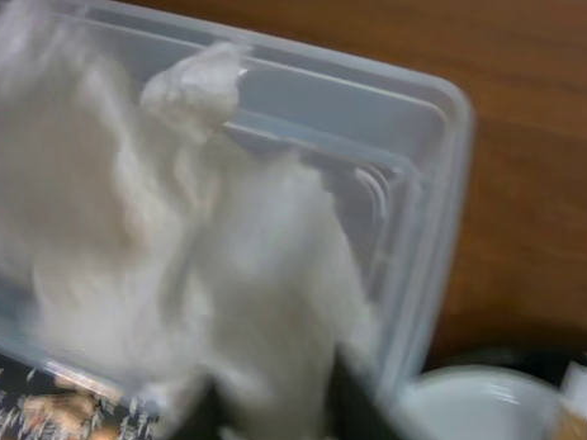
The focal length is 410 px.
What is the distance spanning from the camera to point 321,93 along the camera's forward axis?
248 millimetres

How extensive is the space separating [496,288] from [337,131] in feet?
0.497

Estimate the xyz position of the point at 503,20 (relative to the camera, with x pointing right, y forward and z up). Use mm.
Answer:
(167, 326, 158)

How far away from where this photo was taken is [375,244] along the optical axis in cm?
28.8

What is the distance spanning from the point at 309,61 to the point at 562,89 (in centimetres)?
21.1

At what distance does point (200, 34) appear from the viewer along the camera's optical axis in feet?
0.774

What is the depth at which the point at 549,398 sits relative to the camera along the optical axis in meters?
0.238

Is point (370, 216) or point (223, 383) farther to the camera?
point (370, 216)

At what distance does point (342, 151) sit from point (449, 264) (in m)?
0.109

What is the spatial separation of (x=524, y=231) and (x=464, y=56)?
0.143m

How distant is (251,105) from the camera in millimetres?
298

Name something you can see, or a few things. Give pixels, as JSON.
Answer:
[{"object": "clear tub", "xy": [441, 155]}, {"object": "crumpled white tissue", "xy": [174, 244]}]

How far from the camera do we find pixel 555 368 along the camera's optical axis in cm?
24.6

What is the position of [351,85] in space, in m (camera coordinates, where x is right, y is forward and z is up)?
(0.032, 0.228, 0.074)

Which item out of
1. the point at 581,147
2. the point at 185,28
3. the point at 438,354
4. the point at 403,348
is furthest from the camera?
the point at 581,147

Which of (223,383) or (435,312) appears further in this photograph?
(435,312)

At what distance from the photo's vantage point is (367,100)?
9.33 inches

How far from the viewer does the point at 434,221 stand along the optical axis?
0.614 ft
